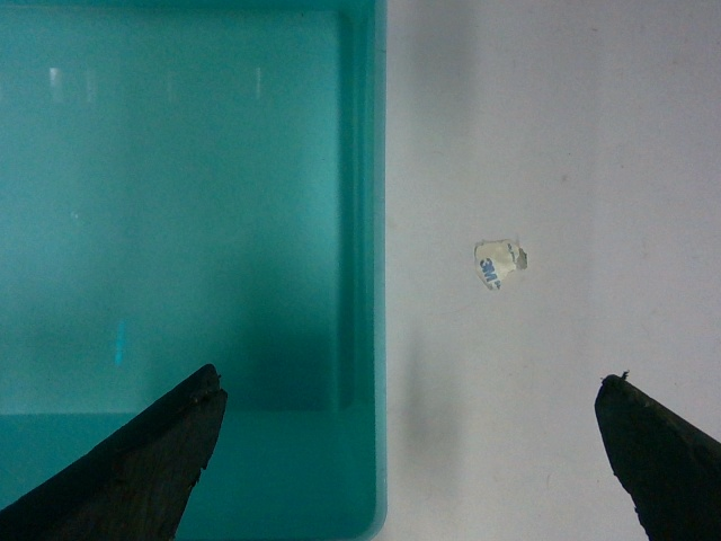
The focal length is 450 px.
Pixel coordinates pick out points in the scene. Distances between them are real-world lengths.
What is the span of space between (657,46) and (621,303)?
14.6cm

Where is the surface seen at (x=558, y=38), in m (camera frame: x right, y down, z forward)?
(0.104, -0.135, 0.250)

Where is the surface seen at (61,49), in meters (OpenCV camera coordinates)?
(-0.165, -0.124, 0.239)

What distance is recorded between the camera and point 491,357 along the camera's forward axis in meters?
0.254

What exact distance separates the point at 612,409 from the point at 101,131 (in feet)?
0.884

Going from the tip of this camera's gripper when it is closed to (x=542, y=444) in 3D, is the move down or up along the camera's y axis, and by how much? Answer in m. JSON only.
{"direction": "down", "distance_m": 0.071}

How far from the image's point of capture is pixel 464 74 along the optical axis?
24.8 centimetres

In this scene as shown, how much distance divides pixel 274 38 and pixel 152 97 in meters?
0.073

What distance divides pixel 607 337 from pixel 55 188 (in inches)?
12.50

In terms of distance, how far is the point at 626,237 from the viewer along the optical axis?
0.254m

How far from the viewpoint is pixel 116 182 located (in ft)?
0.804

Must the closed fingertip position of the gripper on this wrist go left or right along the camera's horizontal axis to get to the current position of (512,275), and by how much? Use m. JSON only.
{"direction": "right", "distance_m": 0.069}

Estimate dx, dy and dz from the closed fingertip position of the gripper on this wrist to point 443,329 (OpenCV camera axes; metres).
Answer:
(0.031, 0.004, 0.150)

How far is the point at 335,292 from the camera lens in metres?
0.253

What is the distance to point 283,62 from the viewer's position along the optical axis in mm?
245

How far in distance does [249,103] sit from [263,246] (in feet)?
0.257

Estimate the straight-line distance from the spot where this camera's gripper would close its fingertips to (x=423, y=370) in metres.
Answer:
0.155

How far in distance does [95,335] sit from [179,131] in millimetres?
123

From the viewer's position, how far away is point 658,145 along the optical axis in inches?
10.01

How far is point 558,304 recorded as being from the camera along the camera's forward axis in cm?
25.4

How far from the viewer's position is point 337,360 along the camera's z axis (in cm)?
25.6

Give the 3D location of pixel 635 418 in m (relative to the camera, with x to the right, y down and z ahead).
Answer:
(0.051, 0.027, 0.087)
